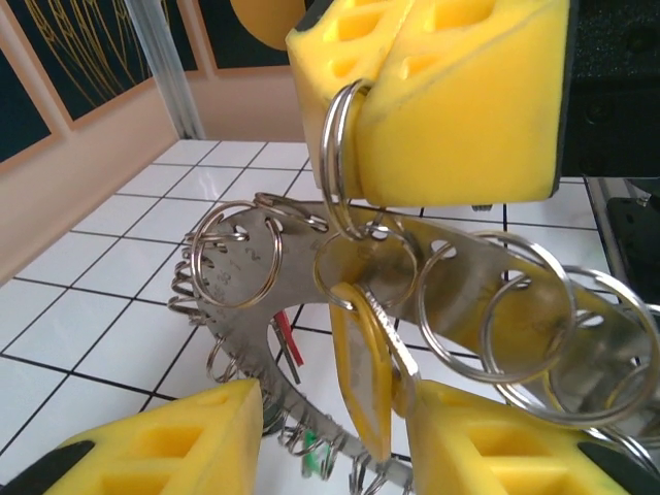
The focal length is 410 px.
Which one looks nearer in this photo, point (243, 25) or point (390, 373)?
point (390, 373)

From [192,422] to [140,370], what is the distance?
1.198 feet

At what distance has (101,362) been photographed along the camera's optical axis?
40.4 cm

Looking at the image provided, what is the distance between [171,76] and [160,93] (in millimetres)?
40

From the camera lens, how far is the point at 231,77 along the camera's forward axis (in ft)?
2.563

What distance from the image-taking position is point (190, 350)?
1.315 ft

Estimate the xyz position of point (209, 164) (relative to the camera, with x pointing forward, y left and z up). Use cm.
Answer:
(70.7, 20.5, 14.8)

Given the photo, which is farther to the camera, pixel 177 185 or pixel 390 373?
pixel 177 185

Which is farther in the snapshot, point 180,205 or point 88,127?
point 88,127

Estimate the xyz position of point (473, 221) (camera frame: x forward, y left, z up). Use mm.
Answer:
(496, -178, 35)

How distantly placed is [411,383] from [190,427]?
0.151ft

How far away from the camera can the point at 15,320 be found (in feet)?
1.528

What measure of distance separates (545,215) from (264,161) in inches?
17.05

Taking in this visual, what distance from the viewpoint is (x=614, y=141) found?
109mm

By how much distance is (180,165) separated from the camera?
2.357 feet

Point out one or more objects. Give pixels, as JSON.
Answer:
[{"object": "keyring", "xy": [245, 340]}, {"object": "red key", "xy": [287, 334]}, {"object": "yellow-headed key", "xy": [366, 361]}]

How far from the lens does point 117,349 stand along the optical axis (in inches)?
16.30

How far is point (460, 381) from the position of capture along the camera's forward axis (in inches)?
13.39
